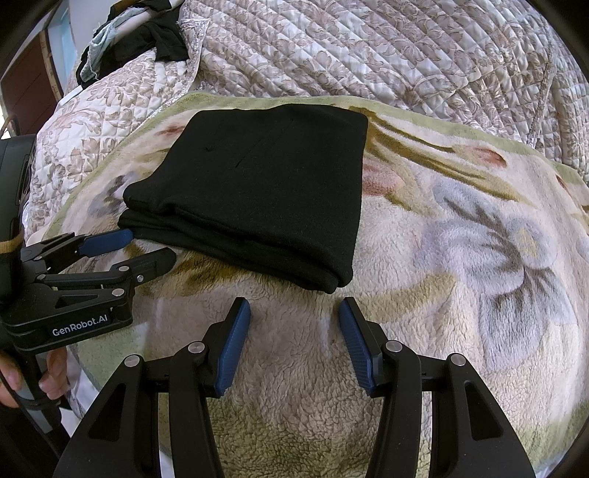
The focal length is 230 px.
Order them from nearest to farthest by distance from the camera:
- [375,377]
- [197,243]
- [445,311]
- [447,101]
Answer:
[375,377] → [445,311] → [197,243] → [447,101]

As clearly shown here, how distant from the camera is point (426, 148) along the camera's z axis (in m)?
0.220

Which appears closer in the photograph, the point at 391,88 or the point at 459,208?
the point at 459,208

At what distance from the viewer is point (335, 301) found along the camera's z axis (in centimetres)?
12.0

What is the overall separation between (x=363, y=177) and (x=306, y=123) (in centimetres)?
7.2

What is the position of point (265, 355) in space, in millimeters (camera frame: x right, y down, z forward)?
(-14, 54, 104)

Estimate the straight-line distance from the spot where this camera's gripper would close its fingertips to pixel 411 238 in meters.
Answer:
0.092

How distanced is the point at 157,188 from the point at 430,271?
210 mm

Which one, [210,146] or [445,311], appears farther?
[210,146]

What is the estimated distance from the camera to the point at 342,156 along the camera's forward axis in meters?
0.149

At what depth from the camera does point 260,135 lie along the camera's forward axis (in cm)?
18.4

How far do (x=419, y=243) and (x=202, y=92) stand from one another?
527mm

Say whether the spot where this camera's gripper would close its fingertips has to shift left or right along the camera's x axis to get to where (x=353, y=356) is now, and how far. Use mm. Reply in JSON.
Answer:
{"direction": "right", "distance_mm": 25}

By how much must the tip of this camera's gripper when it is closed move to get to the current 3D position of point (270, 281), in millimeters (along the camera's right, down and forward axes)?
(-14, -16, 2)

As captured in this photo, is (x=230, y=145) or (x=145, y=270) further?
(x=230, y=145)

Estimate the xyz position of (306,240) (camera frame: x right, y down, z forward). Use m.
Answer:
(0.007, -0.003, 0.109)

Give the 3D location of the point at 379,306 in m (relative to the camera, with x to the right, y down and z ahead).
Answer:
(0.047, 0.033, 0.114)

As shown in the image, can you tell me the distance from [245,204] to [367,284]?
0.084 m

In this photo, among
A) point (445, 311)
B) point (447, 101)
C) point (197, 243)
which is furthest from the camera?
point (447, 101)

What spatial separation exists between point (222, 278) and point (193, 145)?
155mm

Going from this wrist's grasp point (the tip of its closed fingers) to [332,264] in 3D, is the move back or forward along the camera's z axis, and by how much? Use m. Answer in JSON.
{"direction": "back", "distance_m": 0.022}

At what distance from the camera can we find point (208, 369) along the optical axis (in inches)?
2.68

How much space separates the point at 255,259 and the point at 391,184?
0.136m

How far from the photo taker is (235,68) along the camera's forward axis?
1.210 ft

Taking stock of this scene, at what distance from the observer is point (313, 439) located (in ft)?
0.248

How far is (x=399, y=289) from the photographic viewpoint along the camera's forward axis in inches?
4.67

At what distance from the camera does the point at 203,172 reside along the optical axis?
16.1 cm
